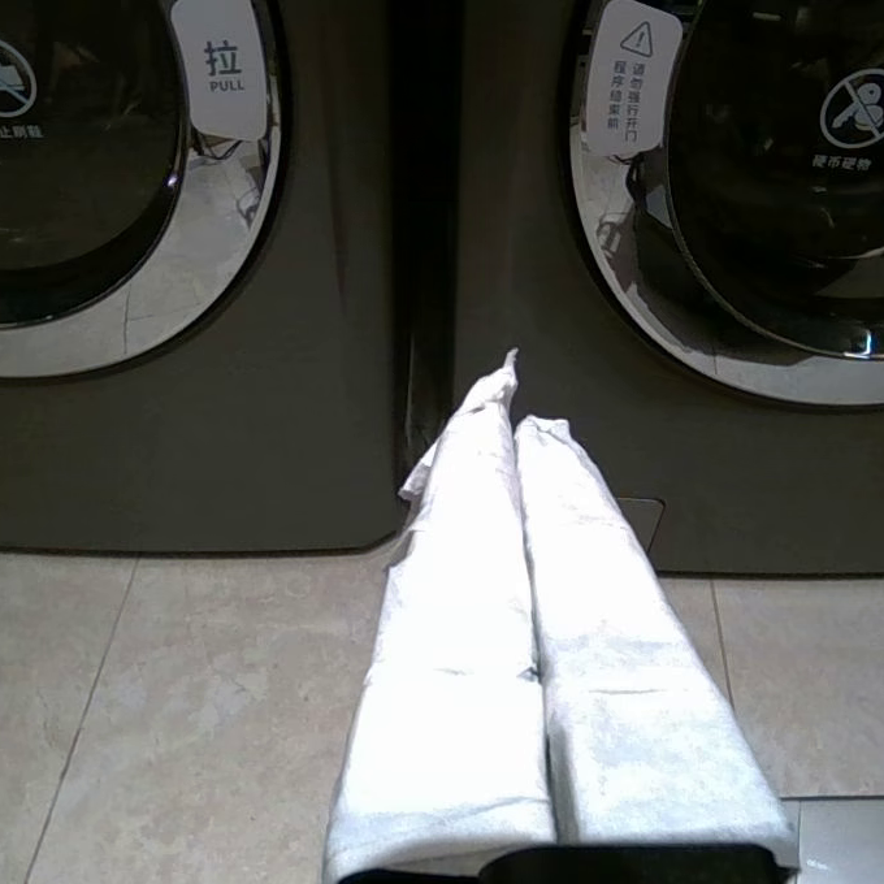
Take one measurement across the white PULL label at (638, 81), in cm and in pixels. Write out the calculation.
Real size ≈ 5.3 cm
Endpoints: (588, 72), (667, 87)
Size in pixels = √((667 − 588)² + (87 − 72)²) = 80 px
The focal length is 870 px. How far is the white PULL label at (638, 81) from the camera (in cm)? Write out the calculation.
Depth = focal length × real size ÷ size in pixels = 870 × 5.3 ÷ 80 = 57.6 cm
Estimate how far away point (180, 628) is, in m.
0.957
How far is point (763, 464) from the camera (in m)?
0.846
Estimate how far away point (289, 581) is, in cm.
99.6
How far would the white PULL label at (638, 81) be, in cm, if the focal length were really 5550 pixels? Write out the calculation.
Depth = focal length × real size ÷ size in pixels = 5550 × 5.3 ÷ 80 = 367.7 cm
